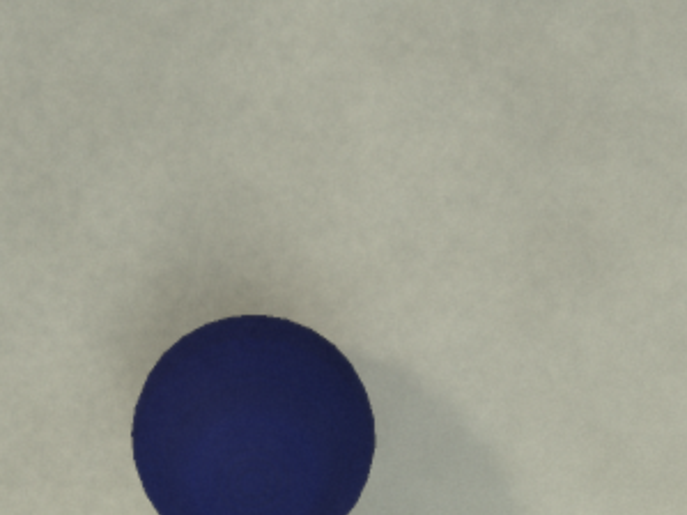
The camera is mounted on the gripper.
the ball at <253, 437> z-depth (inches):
6.8
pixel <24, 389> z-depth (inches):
8.7
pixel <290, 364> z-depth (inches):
7.1
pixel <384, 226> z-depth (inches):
8.8
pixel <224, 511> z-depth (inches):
6.9
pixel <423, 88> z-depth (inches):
8.6
